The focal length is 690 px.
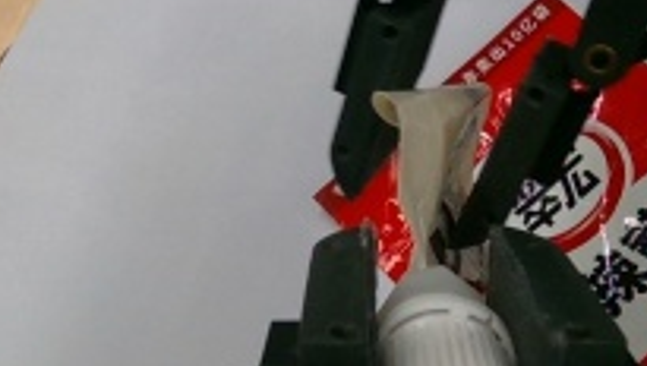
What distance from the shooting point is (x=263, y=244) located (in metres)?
0.332

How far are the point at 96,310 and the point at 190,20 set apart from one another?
0.186 m

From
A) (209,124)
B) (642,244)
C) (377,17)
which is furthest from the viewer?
(209,124)

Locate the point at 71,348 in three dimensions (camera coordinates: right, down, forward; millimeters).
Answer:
(-122, 80, 332)

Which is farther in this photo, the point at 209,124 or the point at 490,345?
the point at 209,124

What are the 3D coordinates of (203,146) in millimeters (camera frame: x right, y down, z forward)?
(-63, -19, 374)

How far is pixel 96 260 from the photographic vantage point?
1.163 ft

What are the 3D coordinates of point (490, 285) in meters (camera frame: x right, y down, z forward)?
(0.027, 0.017, 0.109)

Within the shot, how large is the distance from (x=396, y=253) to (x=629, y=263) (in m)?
0.099

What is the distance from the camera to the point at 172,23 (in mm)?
430

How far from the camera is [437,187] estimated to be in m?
0.106

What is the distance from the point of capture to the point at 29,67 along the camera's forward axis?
0.444 m

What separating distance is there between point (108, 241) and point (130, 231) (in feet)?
0.042

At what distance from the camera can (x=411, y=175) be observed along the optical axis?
0.106 metres

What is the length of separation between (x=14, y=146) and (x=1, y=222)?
0.051m

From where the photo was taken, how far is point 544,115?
123 millimetres

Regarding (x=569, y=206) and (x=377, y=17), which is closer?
(x=377, y=17)

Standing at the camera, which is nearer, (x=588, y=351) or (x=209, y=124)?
(x=588, y=351)

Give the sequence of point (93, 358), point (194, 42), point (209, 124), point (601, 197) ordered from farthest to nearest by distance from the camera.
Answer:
point (194, 42)
point (209, 124)
point (93, 358)
point (601, 197)

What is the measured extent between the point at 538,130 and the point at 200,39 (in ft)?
1.056

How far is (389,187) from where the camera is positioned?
32.5 centimetres

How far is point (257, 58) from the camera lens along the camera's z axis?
398mm

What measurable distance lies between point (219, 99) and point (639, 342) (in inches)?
9.81
